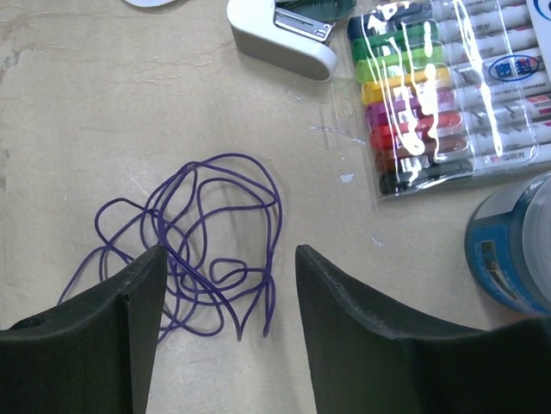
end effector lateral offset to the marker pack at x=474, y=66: 0.122 metres to the right.
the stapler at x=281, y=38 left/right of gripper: Right.
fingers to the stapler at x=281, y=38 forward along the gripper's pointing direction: 0.106 metres.
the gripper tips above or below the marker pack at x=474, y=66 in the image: Below.
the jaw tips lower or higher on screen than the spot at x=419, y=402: Higher.
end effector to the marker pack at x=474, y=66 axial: 0.091 metres.
